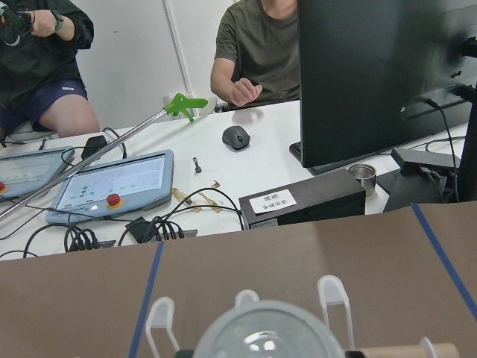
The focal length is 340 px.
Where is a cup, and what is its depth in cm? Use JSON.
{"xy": [363, 171], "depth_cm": 72.8}
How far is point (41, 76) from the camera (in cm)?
138.6
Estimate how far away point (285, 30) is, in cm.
129.1
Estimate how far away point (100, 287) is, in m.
0.504
